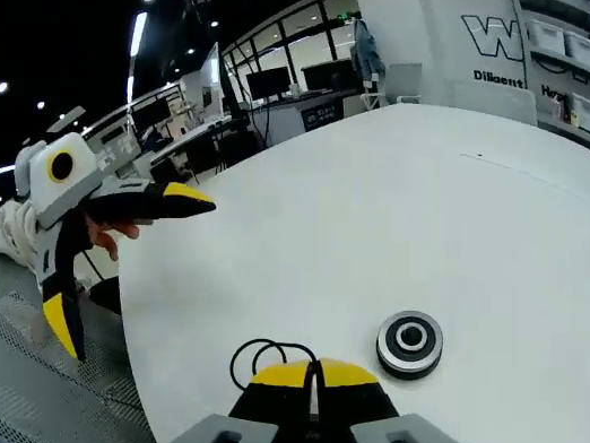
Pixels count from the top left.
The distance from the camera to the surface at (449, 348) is 11.5 centimeters.
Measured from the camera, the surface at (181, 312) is 20.5 centimeters away.
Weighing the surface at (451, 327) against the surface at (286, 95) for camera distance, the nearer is the surface at (451, 327).
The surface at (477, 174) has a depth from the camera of 28.3 centimeters.
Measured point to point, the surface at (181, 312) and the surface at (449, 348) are 23.2 centimeters apart.
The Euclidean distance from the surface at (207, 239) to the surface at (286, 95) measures 264.1 centimeters.
